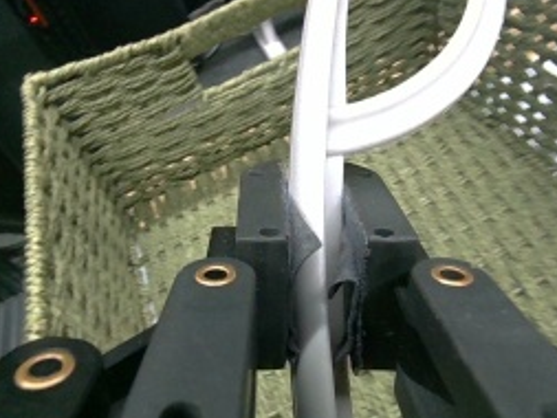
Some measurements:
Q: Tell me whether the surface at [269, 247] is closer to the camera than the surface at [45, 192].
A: Yes.
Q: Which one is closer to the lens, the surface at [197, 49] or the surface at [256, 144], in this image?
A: The surface at [197, 49].
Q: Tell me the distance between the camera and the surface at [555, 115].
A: 10.1 inches.
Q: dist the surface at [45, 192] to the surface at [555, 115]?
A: 10.6 inches.
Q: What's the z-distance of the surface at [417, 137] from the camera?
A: 12.8 inches.
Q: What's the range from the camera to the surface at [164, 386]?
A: 2.1 inches.
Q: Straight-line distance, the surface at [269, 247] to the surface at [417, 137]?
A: 10.5 inches.
